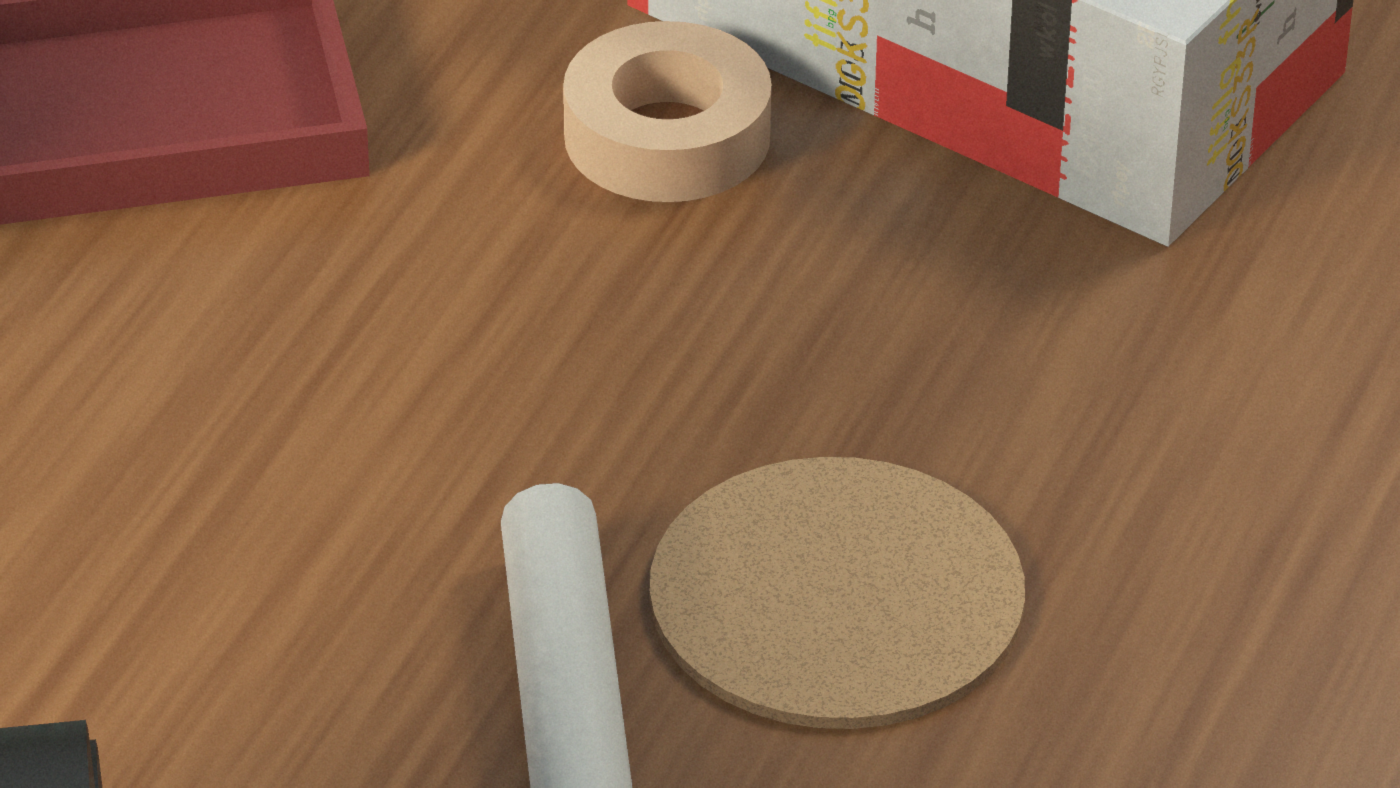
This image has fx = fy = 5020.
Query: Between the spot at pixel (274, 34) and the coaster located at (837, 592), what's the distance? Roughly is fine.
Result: 0.3 metres
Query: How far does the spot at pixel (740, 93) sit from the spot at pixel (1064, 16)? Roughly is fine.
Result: 0.1 metres
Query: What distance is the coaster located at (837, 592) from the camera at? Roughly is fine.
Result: 1.3 metres
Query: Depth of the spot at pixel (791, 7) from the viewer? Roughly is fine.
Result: 1.5 metres
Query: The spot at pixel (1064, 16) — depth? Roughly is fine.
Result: 1.4 metres
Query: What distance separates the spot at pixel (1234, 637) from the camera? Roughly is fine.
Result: 1.3 metres
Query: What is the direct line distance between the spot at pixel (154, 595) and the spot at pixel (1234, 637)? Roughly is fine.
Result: 0.3 metres
